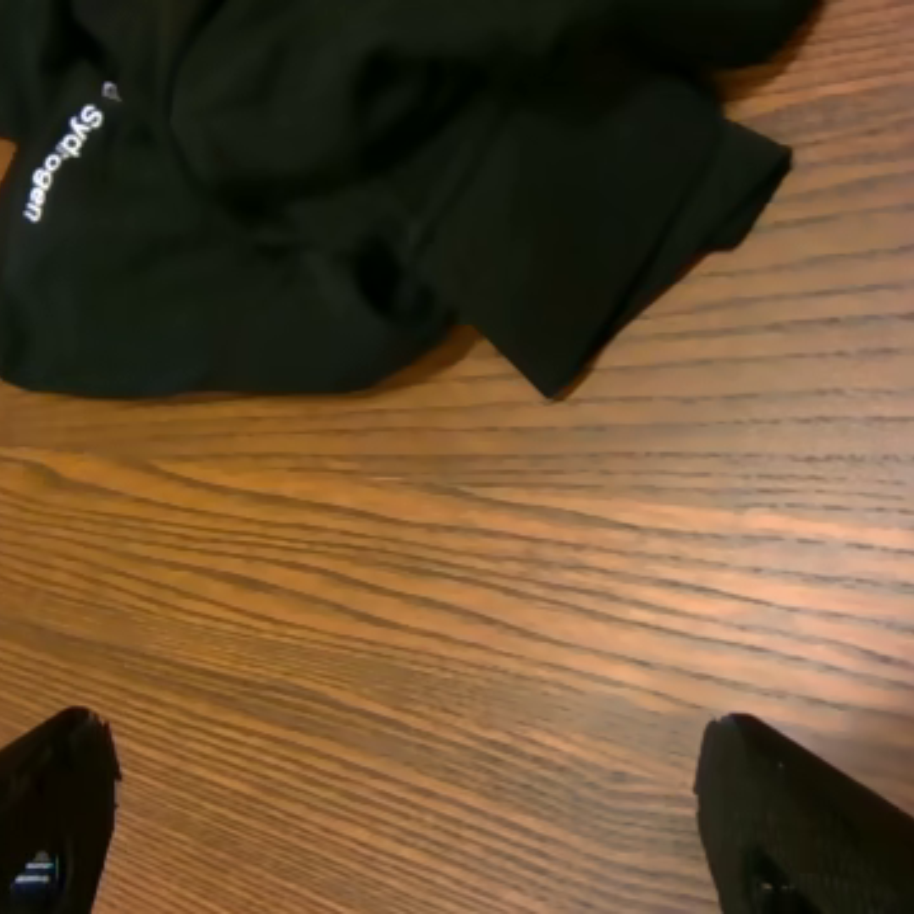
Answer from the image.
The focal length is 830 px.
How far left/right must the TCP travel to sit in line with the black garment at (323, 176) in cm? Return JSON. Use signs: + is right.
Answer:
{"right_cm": -2.4}
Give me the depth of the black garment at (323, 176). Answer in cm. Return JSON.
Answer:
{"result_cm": 23.5}
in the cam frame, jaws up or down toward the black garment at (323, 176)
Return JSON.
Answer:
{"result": "up"}
